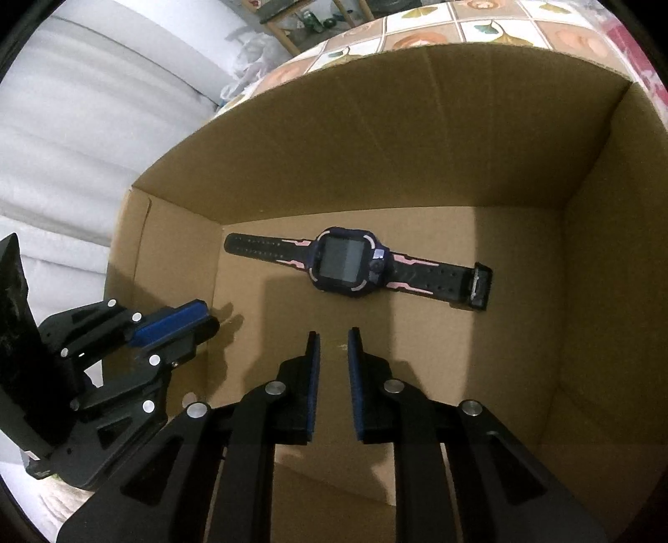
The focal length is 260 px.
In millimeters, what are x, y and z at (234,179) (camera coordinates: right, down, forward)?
(-62, -62, 150)

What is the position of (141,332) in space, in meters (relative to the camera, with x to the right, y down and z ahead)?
(-0.114, 0.034, 0.122)

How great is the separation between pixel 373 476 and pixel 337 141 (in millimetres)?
204

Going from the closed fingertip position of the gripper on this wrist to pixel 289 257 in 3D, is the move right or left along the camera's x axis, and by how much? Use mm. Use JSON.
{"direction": "left", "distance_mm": 32}

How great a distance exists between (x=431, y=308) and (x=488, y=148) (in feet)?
0.308

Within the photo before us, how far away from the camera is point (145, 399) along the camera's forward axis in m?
0.094

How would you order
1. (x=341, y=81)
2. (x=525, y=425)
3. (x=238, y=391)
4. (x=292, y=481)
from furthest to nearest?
(x=238, y=391)
(x=292, y=481)
(x=525, y=425)
(x=341, y=81)

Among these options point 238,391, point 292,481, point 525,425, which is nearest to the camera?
point 525,425

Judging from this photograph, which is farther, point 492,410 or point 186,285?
point 186,285

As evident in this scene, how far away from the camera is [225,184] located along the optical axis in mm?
158

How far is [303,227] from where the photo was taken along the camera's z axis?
7.79 inches

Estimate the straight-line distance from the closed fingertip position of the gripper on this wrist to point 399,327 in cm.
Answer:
4.6

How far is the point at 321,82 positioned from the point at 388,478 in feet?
0.715

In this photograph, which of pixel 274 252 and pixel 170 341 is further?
pixel 274 252

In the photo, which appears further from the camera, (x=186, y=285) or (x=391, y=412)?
(x=186, y=285)

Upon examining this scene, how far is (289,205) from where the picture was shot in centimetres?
18.5

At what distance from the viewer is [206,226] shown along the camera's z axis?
230 mm

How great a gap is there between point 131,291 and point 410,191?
21.9cm

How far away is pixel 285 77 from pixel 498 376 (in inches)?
15.49

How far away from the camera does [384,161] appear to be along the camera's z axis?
11.4 cm

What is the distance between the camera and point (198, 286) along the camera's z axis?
0.740ft

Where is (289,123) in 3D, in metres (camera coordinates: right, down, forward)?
(-0.017, -0.065, 0.095)

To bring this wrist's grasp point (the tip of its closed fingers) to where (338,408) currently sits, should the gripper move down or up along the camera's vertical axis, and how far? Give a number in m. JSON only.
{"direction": "down", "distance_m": 0.054}

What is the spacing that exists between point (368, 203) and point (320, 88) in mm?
97

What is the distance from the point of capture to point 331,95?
0.076 meters

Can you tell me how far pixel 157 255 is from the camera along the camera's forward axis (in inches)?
7.27

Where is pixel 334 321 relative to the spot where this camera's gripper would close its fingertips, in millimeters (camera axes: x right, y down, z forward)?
(1, -6, 43)
